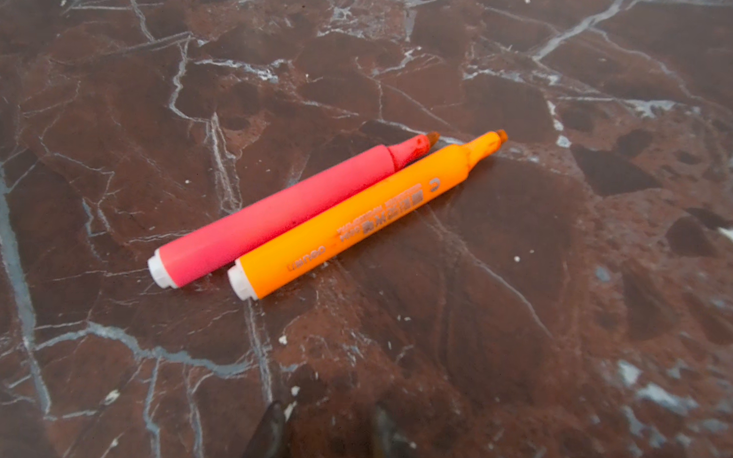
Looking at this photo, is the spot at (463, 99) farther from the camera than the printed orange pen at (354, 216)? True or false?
true
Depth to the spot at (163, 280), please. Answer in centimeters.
11.0 centimeters
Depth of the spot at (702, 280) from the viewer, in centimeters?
12.8 centimeters
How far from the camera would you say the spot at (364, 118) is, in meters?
0.164 meters
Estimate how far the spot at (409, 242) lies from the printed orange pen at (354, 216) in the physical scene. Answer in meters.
0.025 meters
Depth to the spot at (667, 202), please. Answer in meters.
0.144 meters
